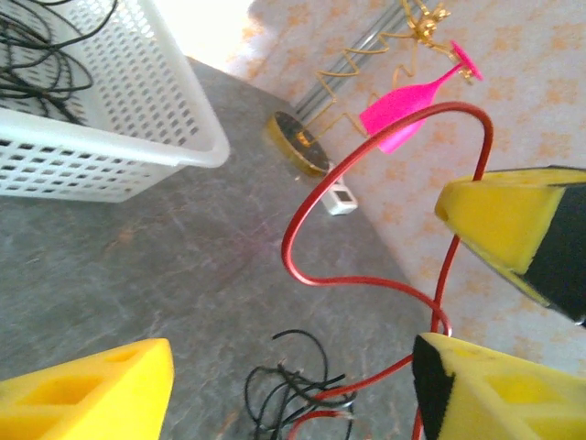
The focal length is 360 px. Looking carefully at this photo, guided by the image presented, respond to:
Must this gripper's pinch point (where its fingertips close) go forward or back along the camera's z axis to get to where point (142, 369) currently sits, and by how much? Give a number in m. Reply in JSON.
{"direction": "back", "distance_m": 0.018}

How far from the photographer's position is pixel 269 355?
0.34 metres

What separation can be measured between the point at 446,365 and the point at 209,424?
23.5 cm

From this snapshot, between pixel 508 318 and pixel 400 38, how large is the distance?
615 mm

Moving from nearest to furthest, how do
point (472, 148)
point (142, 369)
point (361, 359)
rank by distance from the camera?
1. point (142, 369)
2. point (361, 359)
3. point (472, 148)

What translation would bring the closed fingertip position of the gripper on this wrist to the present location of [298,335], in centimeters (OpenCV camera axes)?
(0.9, 8.7, 28.8)

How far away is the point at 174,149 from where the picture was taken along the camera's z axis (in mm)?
236

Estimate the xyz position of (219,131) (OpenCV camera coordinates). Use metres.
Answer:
(-0.057, -0.074, 0.297)

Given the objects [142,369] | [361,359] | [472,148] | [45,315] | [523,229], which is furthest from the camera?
[472,148]

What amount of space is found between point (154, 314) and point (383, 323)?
365 millimetres

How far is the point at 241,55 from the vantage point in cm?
67.8

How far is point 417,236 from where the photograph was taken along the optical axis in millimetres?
768

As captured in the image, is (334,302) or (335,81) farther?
(335,81)

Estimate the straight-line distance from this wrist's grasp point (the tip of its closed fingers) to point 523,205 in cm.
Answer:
10.2

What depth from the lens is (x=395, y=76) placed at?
0.78m

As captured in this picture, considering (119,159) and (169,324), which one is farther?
(169,324)

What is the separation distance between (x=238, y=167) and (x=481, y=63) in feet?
1.76

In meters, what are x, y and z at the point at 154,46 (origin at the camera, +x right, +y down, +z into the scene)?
(-0.128, -0.166, 0.340)

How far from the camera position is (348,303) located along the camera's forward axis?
49.6cm

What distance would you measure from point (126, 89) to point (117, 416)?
13.63 inches

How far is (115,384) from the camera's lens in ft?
0.22

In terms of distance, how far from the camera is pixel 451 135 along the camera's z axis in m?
0.73

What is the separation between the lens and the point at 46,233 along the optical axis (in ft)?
0.83

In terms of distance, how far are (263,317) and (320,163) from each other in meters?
0.41

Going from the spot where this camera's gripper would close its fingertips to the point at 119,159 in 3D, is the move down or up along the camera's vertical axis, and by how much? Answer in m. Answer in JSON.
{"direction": "up", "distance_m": 0.075}

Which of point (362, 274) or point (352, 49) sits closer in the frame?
point (362, 274)

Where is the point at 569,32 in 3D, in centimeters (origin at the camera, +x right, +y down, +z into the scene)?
(48.8, -32.6, 62.1)
